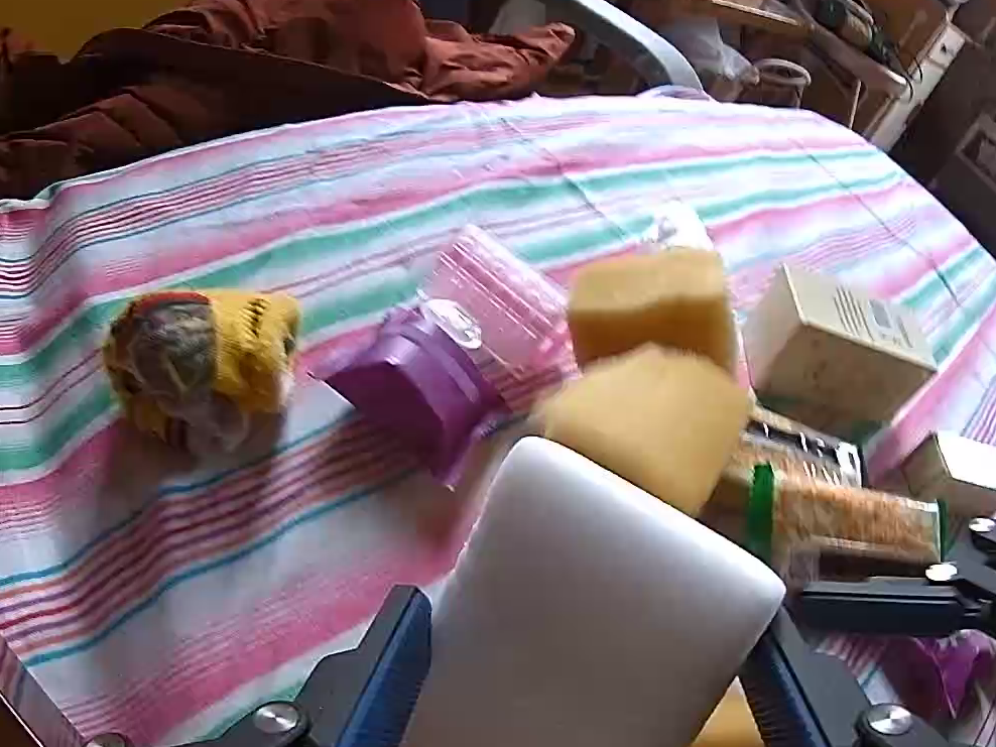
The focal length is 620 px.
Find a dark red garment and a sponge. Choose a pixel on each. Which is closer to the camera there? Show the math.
Dark red garment: pixel (317, 70), depth ≈ 35.6 cm
Sponge: pixel (669, 297), depth ≈ 21.9 cm
Comparison: 21.9 < 35.6
Closer to the camera: sponge
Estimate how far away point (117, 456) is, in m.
0.175
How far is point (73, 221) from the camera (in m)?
0.221
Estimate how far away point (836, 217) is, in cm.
48.0
